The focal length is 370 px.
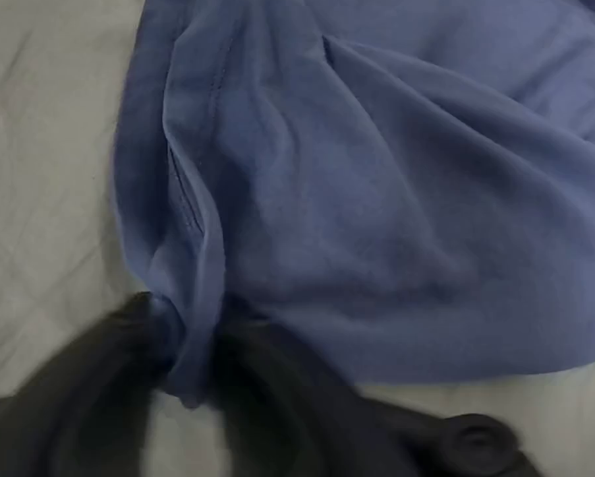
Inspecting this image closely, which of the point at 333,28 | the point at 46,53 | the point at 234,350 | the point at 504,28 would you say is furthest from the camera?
the point at 504,28

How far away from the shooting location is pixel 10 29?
10.5 centimetres

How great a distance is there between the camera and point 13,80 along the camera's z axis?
105mm

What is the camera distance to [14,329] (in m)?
0.099

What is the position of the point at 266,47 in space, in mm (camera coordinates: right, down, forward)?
(-10, -79, 142)

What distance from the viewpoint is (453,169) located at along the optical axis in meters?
0.164

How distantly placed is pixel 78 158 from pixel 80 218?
0.072 feet

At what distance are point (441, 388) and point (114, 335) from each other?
139 millimetres

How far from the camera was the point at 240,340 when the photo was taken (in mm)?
88

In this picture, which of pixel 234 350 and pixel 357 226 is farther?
pixel 357 226

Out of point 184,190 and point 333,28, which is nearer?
point 184,190

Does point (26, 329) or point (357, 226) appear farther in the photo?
point (357, 226)

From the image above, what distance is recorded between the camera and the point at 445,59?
0.597ft

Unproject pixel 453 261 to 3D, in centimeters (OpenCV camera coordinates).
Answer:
(6.7, 1.3, 15.8)

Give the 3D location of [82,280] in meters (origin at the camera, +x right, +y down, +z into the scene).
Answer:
(-0.068, 0.017, 0.110)

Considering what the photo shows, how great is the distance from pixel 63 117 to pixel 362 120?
4.61 inches

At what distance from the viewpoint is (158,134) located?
4.88 inches

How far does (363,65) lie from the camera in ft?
0.504

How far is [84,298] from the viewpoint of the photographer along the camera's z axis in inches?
4.29

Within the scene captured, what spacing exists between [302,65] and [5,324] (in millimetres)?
150

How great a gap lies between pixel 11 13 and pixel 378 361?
0.700ft

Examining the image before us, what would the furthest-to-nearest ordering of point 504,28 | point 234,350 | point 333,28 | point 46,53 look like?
point 504,28
point 333,28
point 46,53
point 234,350

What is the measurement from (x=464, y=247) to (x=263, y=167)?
9.6cm
